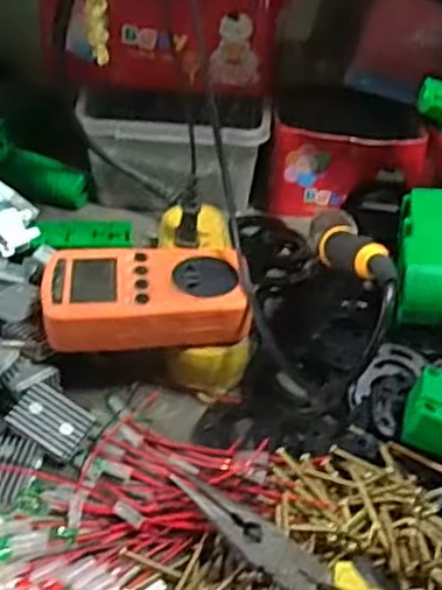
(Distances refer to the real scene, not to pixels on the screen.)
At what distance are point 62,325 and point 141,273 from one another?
62 millimetres

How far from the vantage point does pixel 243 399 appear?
1.462 feet

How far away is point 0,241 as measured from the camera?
0.493 m

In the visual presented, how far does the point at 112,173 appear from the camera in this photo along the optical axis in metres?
0.615

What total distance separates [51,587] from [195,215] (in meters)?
0.277

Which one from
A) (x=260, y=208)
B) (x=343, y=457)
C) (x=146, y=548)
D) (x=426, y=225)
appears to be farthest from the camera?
(x=260, y=208)

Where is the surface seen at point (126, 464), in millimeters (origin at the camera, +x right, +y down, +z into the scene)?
(-57, 102, 408)

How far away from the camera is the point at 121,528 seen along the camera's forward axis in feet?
1.192

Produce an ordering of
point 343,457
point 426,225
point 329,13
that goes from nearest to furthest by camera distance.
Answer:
1. point 343,457
2. point 426,225
3. point 329,13

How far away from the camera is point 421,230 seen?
0.487 metres

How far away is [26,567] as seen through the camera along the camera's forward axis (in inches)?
13.40

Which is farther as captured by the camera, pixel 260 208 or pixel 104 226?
pixel 260 208

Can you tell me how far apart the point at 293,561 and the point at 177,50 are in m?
0.463

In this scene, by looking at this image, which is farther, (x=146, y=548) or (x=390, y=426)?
(x=390, y=426)

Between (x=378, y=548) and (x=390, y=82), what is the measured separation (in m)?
0.438

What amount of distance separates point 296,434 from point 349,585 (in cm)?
12.1

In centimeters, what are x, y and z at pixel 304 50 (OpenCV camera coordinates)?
(8.7, -25.3, 74.1)

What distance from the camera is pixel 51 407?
0.409 meters

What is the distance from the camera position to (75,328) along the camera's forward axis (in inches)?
16.02

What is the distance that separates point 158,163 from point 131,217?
5.7cm

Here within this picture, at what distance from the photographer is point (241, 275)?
0.437 meters

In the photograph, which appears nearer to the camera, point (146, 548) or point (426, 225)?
point (146, 548)

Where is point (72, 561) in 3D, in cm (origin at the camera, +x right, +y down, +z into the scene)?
(-7.6, 13.7, 34.5)
